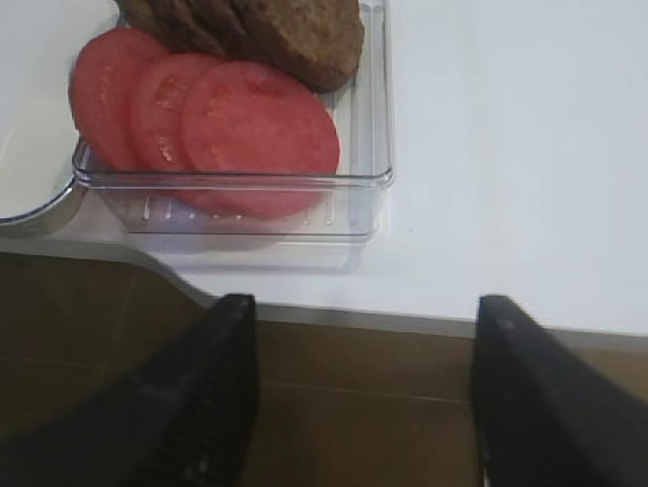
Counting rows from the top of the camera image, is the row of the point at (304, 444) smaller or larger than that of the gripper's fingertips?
larger
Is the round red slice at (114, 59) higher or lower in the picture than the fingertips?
higher
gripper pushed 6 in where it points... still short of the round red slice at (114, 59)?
yes
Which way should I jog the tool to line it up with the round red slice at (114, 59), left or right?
left
